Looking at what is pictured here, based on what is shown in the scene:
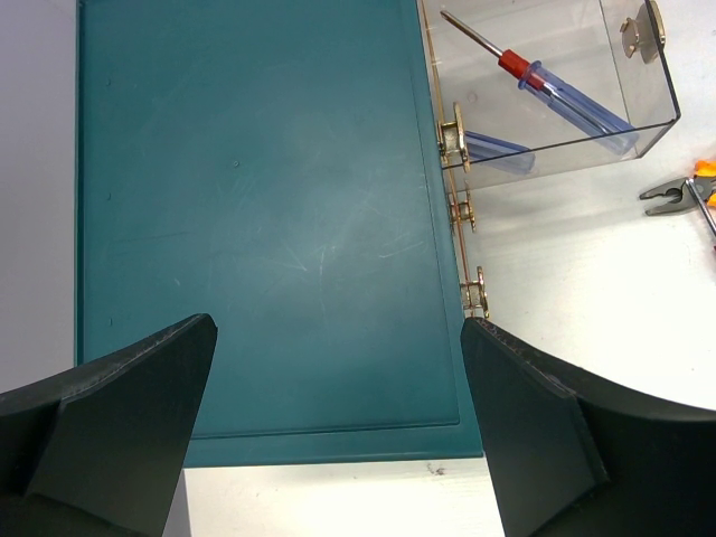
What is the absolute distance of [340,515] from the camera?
1.425 ft

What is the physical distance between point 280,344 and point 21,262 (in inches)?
13.37

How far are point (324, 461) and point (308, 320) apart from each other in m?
0.068

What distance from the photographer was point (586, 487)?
71mm

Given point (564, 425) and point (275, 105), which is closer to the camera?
point (564, 425)

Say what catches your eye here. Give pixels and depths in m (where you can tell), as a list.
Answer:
- teal chest [256, 224]: 0.241 m
- clear drawer [470, 90]
- red collar [515, 64]: 0.338 m

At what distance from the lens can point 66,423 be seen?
0.241ft

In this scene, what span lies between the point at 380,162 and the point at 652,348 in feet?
1.019

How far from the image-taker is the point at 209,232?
25.0 centimetres

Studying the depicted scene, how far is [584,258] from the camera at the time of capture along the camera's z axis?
0.399m

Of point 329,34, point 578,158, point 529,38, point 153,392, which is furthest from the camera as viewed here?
point 529,38

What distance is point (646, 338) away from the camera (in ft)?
1.233

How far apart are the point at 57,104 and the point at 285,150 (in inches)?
16.00

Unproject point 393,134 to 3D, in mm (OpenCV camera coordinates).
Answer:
(20, -72, 224)

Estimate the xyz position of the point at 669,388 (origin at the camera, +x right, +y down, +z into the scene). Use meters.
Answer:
(0.267, 0.096, 0.366)

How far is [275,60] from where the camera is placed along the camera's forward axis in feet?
0.833

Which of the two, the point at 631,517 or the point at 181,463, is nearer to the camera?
the point at 631,517

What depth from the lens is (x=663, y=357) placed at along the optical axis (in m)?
0.370
